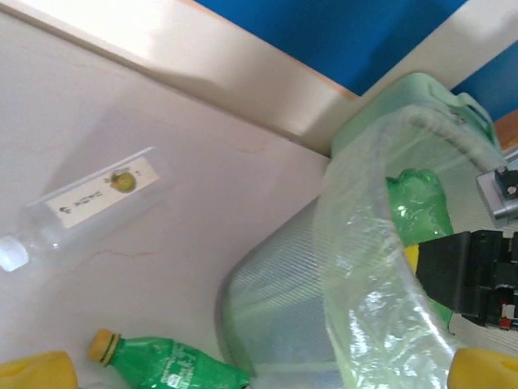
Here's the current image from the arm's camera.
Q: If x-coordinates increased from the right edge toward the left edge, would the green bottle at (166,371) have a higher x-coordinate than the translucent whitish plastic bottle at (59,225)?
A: no
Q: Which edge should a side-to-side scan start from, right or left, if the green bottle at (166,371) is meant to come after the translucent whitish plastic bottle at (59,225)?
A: left
